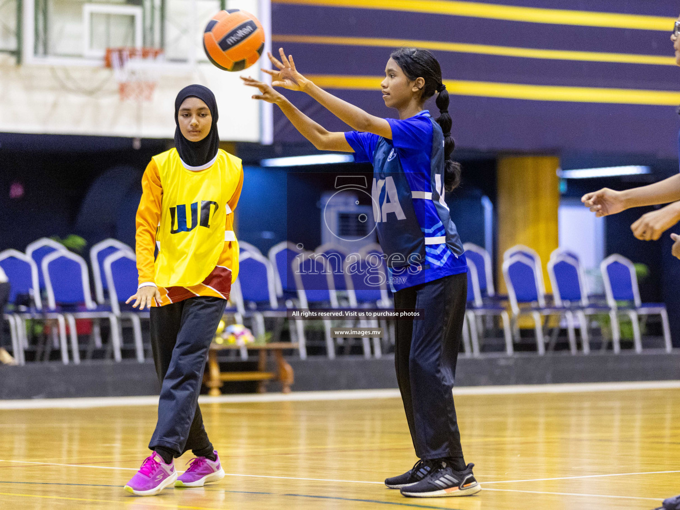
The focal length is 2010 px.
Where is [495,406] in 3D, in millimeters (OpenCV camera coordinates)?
(1101, 1072, 14187)

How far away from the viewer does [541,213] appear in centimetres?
2468

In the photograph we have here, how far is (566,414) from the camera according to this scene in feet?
42.2

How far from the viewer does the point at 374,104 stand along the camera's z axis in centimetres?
2076

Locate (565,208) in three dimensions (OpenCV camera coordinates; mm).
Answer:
(3565, -730, 31786)

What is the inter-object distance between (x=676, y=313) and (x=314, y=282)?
1056 cm

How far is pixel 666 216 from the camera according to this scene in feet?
14.9

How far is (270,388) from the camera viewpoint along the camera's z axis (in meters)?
17.7

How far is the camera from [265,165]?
27.1 metres

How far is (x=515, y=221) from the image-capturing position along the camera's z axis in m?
25.0

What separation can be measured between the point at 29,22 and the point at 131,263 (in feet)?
8.07

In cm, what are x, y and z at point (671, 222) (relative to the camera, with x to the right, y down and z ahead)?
(75, -7, 455)

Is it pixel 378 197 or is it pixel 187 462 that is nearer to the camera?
pixel 378 197

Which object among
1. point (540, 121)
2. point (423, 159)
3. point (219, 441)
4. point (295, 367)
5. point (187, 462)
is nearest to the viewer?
point (423, 159)

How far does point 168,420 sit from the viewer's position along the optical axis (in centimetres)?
626

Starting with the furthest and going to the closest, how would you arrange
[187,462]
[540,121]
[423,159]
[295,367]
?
[540,121]
[295,367]
[187,462]
[423,159]

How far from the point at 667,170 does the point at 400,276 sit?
21.9 m

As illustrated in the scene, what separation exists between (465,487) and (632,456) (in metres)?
2.29

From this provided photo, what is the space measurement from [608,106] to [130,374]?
8.51 meters

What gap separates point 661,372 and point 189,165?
14.4m

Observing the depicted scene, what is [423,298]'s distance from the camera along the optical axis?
246 inches

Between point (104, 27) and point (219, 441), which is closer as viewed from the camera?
point (219, 441)
